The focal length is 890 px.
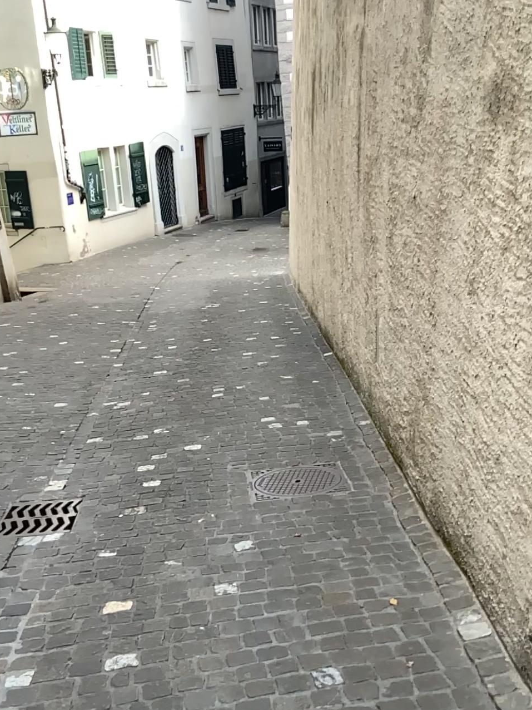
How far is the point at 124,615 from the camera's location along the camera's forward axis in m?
3.26

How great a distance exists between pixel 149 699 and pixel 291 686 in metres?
0.42

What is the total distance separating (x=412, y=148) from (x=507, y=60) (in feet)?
4.32

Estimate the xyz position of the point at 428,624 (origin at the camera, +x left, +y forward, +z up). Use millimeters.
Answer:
(-545, 2950, -900)

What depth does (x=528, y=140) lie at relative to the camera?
238 cm

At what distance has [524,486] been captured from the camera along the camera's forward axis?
245 centimetres

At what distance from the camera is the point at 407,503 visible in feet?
13.8

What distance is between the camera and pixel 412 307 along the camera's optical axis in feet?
13.1

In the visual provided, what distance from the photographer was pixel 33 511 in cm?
450

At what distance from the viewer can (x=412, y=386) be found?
407 centimetres

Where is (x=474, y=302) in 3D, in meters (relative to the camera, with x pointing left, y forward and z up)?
(-0.69, 2.92, 0.17)

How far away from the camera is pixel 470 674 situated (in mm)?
2586

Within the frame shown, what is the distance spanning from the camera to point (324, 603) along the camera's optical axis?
320cm

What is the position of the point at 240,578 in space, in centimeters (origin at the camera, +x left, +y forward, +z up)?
(10, 349, -88)

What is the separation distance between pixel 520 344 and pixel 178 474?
2810 mm
